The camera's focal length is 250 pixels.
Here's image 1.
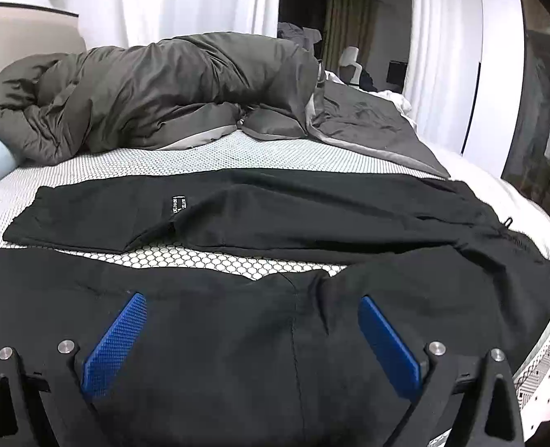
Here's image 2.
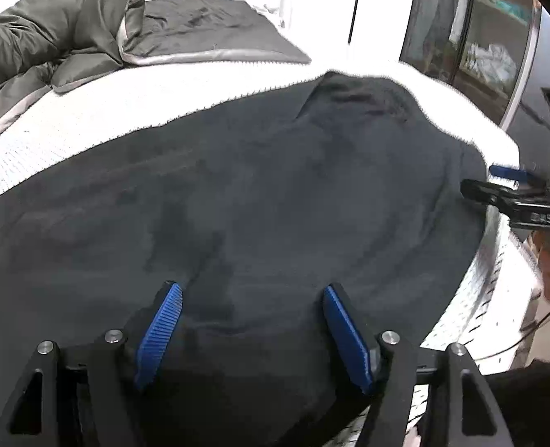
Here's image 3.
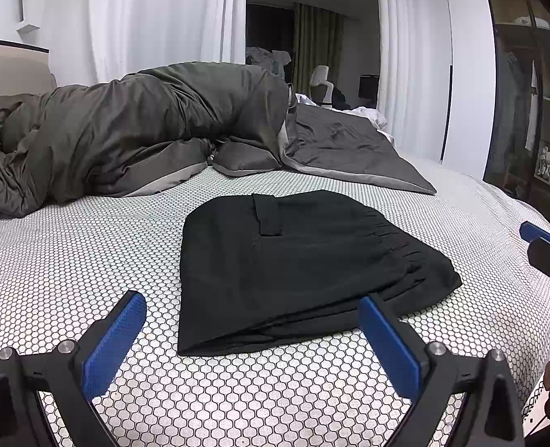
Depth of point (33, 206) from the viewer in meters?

0.429 m

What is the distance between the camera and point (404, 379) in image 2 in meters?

0.055 m

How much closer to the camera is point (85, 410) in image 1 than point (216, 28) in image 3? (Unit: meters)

1.405 m

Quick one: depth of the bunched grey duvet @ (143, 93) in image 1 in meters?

0.537 m

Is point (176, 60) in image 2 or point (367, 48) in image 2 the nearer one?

Point (176, 60) in image 2

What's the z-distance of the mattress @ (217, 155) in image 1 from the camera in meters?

0.643 m

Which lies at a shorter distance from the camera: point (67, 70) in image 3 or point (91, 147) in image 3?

Point (91, 147) in image 3

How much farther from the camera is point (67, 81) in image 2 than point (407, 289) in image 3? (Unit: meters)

0.120 m

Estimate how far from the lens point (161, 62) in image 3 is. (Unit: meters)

1.510 m

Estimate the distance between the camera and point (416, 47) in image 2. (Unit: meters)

1.341 m

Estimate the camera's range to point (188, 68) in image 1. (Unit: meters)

0.652 m

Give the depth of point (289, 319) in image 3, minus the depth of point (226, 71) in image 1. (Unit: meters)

-0.527 m

